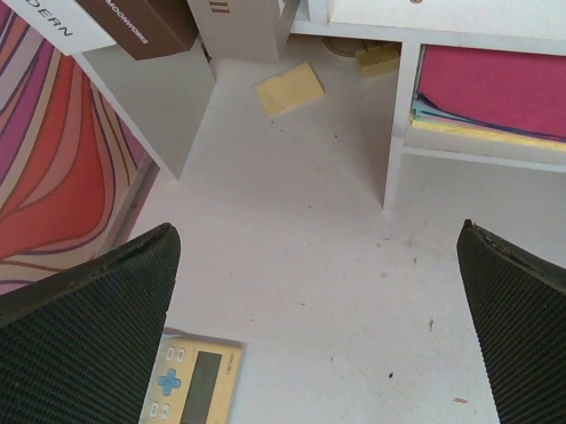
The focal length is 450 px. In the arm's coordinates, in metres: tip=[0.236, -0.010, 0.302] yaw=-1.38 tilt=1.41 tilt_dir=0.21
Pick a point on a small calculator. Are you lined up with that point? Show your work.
Small calculator: at (189, 398)
Spot straight below the gripper: (343, 364)
Error right in the picture ≈ -0.133 m
Error up in the picture ≈ -0.029 m
Picture right, in the arm's axes = (cos(yaw), sin(yaw)) = (cos(-1.38), sin(-1.38)) = (0.190, -0.982)
Picture up, in the arm's axes = (-sin(yaw), cos(yaw)) = (0.982, 0.190)
Move = error right × picture right + error up × picture up = -0.133 × (0.190, -0.982) + (-0.029) × (0.982, 0.190) = (-0.054, 0.125) m
Target = tip + move = (0.236, -0.010) + (-0.054, 0.125) = (0.182, 0.115) m
Distance to move = √((-0.054)² + 0.125²) = 0.136 m
Lined up (within 0.02 m)? 0.136 ≥ 0.02, so no
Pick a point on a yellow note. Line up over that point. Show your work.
Yellow note: at (295, 88)
Spot straight below the gripper: (343, 364)
Error right in the picture ≈ -0.052 m
Error up in the picture ≈ 0.319 m
Picture right, in the arm's axes = (cos(yaw), sin(yaw)) = (cos(-1.38), sin(-1.38)) = (0.190, -0.982)
Picture up, in the arm's axes = (-sin(yaw), cos(yaw)) = (0.982, 0.190)
Move = error right × picture right + error up × picture up = -0.052 × (0.190, -0.982) + 0.319 × (0.982, 0.190) = (0.303, 0.112) m
Target = tip + move = (0.236, -0.010) + (0.303, 0.112) = (0.539, 0.102) m
Distance to move = √(0.303² + 0.112²) = 0.323 m
Lined up already (within 0.02 m)? 0.323 ≥ 0.02, so no
